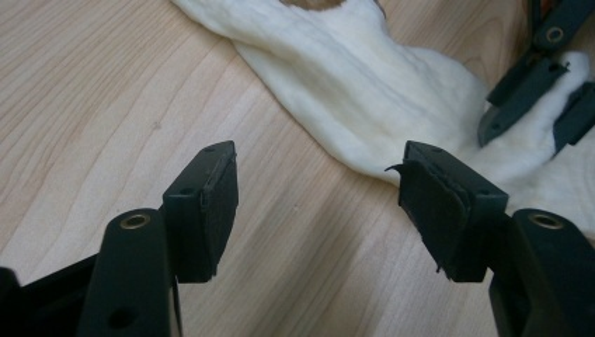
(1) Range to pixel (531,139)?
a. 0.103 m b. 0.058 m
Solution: a
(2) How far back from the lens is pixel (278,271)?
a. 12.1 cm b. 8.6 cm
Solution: a
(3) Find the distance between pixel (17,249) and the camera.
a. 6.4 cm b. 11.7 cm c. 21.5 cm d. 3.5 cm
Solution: b
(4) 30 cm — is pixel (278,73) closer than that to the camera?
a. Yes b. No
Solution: a
